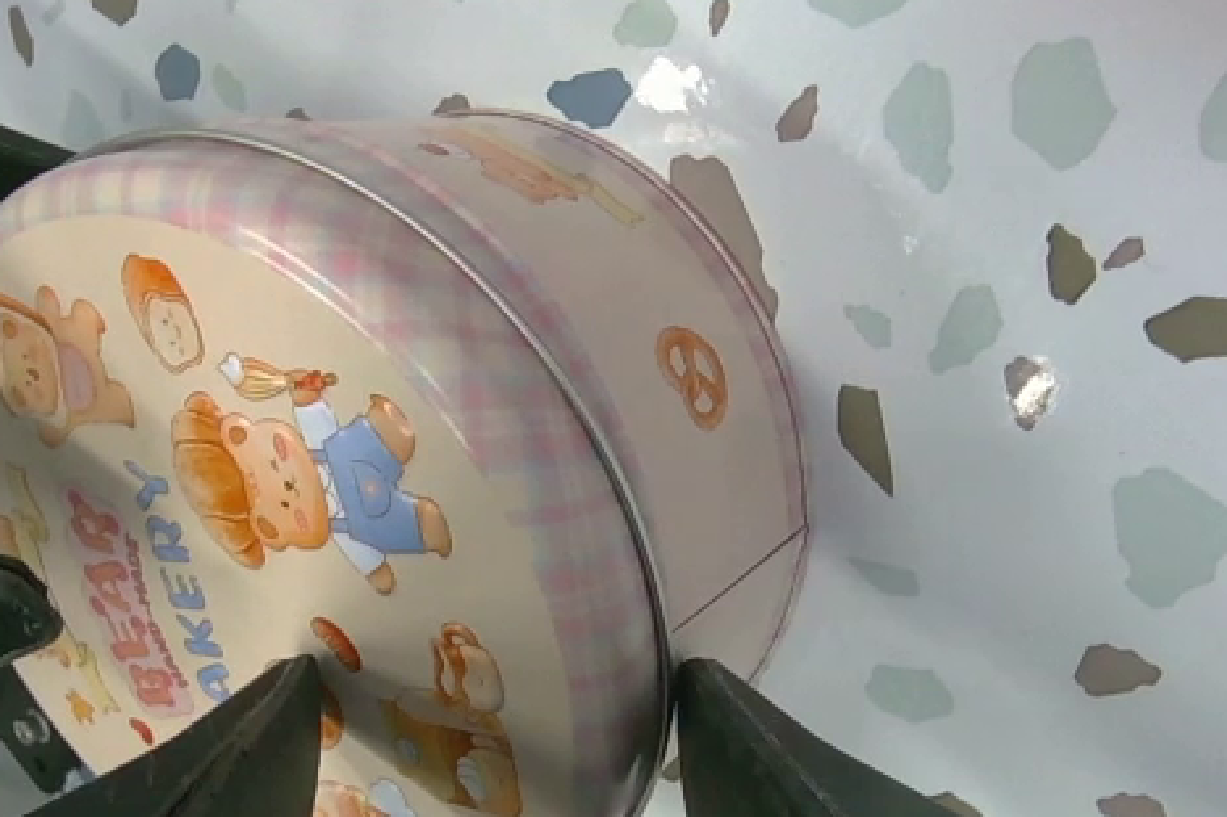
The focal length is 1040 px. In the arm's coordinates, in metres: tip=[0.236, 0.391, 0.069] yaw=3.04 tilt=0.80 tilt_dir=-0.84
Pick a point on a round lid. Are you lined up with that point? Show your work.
Round lid: pixel (232, 405)
Where the gripper would land if lowered straight down: (497, 684)
Gap right in the picture ≈ -0.026 m
Gap up in the picture ≈ 0.042 m
Picture right, in the arm's axes = (cos(yaw), sin(yaw)) = (cos(3.04), sin(3.04)) = (-0.995, 0.101)
Picture up, in the arm's axes = (-sin(yaw), cos(yaw)) = (-0.101, -0.995)
Move = gap right × picture right + gap up × picture up = -0.026 × (-0.995, 0.101) + 0.042 × (-0.101, -0.995) = (0.022, -0.044) m
Goal = tip + move = (0.236, 0.391) + (0.022, -0.044) = (0.258, 0.347) m
Length of the move = √(0.022² + (-0.044)²) = 0.049 m
Lined up (within 0.02 m)? 0.049 ≥ 0.02, so no
